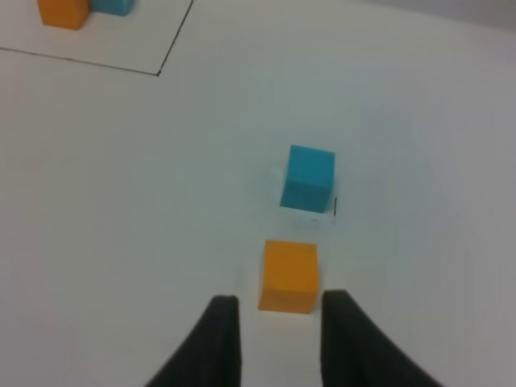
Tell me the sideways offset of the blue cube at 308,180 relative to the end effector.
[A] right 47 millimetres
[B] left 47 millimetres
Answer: [A]
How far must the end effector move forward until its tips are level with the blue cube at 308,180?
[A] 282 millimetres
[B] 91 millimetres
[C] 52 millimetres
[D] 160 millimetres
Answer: [A]
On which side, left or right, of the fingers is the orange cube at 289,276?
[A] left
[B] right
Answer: [B]
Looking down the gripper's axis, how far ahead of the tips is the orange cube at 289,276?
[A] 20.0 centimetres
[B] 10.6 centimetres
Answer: [A]
